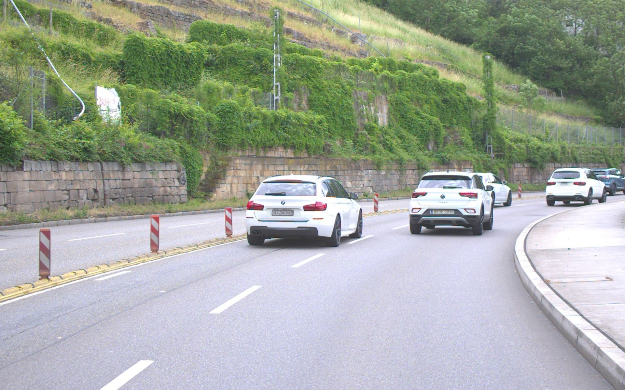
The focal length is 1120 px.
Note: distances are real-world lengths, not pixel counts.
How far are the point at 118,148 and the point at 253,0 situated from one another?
3855 centimetres

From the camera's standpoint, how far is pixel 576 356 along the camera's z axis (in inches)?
381

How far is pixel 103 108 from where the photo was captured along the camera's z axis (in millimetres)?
36236

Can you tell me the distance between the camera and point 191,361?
29.9 ft

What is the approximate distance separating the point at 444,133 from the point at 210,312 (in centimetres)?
5520

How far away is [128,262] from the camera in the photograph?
17.6 m

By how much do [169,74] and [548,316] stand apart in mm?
35002

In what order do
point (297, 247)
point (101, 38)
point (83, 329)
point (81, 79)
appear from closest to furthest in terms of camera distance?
point (83, 329), point (297, 247), point (81, 79), point (101, 38)

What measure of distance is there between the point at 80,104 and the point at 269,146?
1214 cm

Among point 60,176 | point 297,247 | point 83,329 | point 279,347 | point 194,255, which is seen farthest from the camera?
point 60,176

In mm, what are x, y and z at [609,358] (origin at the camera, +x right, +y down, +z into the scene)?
(2299, 1281, 8573)

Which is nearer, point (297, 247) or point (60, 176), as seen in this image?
point (297, 247)

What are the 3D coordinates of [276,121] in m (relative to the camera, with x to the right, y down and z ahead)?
(-1.47, -2.99, 48.19)

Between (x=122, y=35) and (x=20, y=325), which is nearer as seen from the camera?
(x=20, y=325)

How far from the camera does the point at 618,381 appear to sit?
26.6 ft

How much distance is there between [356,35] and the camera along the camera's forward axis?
77.8 metres

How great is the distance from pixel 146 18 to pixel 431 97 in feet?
70.4

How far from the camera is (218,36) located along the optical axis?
55624mm

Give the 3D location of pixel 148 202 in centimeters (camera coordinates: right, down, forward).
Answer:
(-536, 38, 3685)

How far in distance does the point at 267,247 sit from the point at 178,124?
63.4 feet

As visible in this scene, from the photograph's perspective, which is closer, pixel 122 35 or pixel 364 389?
pixel 364 389

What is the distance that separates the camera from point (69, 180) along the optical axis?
106ft

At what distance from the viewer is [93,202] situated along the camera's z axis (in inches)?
1315
